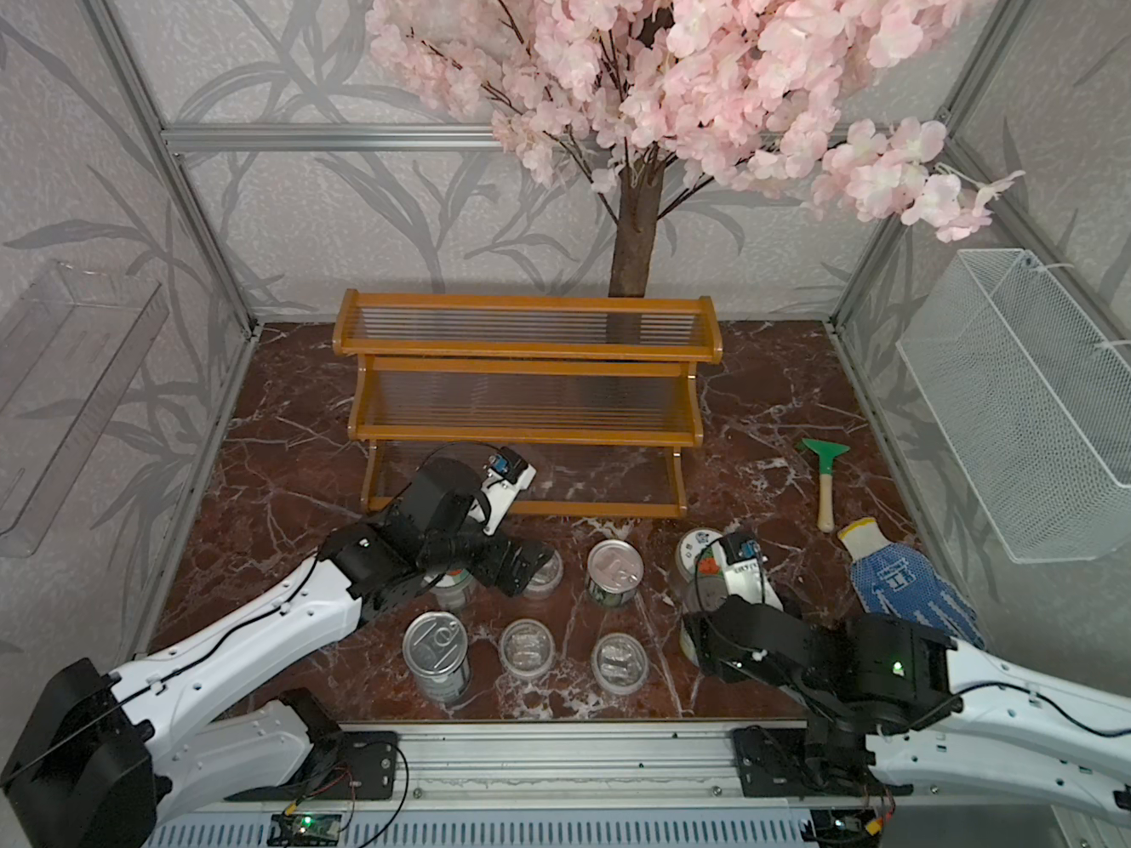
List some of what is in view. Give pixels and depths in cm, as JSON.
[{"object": "orange wooden three-tier shelf", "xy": [596, 394], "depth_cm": 113.0}, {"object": "green white tin can", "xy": [436, 645], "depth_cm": 73.5}, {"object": "green silver-top tin can", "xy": [614, 566], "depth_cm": 85.4}, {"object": "tall jar strawberry lid", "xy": [459, 590], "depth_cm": 82.4}, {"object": "pink blossom artificial tree", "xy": [700, 25], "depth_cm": 46.7}, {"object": "aluminium front rail", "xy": [684, 767], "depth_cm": 76.7}]
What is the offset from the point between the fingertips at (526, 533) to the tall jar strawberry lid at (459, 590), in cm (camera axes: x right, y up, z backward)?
-8.7, -8.4, -3.4
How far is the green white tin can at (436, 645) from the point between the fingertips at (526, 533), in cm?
16.7
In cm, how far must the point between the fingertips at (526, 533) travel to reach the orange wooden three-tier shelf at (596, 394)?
40.0
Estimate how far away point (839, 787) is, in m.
0.634
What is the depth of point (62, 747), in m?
0.392
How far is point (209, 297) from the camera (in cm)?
115.3
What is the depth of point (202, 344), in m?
1.133
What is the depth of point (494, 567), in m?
0.691
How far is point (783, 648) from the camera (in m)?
0.523
